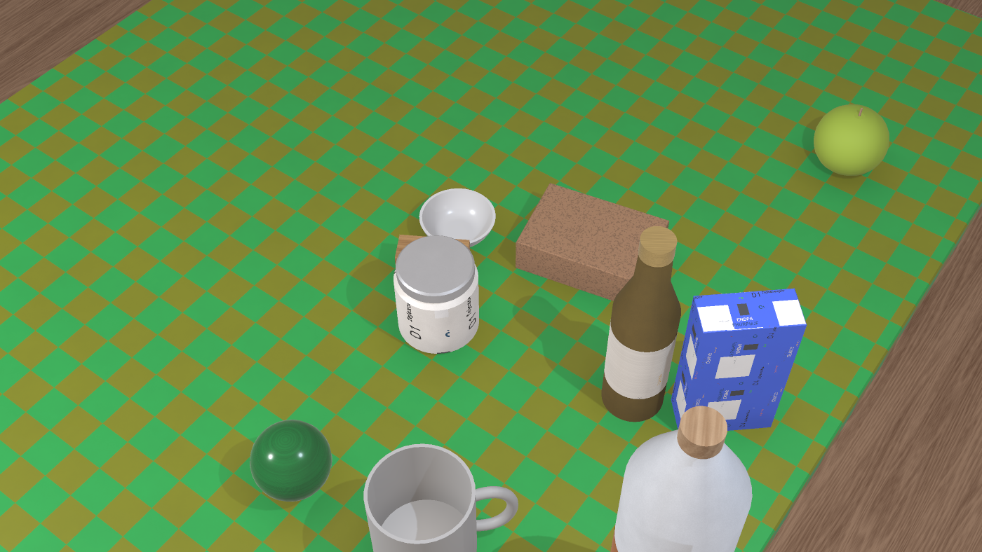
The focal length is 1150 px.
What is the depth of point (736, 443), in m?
1.081
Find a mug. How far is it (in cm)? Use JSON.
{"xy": [428, 502], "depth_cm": 103.8}
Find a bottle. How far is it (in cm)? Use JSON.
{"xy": [684, 490], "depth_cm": 75.0}
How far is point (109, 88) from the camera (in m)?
1.395
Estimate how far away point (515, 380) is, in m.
1.126
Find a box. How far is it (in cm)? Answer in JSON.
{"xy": [583, 241], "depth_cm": 118.2}
